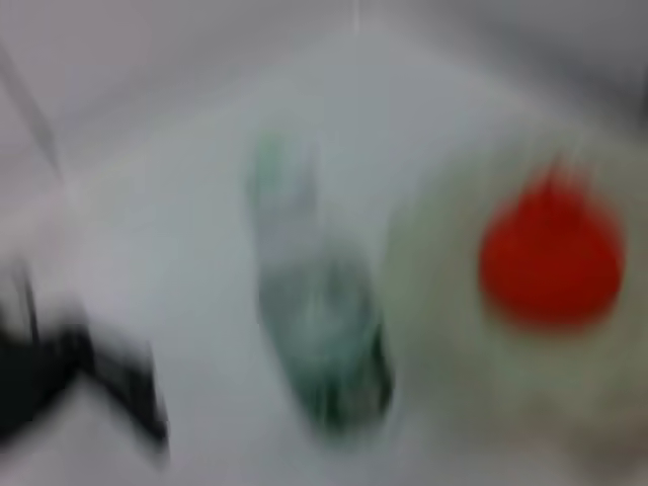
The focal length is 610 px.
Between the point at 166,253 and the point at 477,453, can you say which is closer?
the point at 477,453

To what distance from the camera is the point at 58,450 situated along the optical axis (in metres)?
0.47

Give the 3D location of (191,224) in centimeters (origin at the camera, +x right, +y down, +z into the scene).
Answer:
(-14.8, -2.1, 65.5)

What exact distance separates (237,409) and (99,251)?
30.7 cm

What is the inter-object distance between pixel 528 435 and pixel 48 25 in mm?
590

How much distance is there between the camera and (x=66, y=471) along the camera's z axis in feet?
1.47

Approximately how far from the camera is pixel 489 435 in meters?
0.37

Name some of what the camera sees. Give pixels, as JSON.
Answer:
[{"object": "bottle", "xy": [319, 335]}, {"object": "orange", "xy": [552, 263]}]

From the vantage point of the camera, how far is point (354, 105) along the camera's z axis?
2.406 ft

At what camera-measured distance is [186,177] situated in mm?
728

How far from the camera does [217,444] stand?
429 millimetres

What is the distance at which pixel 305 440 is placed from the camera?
0.40 m

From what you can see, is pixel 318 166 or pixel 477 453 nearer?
pixel 477 453

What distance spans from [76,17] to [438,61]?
383mm

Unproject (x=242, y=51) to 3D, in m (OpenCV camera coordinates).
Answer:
(-0.106, -0.233, 0.743)

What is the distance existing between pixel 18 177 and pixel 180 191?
17.5 cm

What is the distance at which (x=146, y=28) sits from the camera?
67.9 centimetres
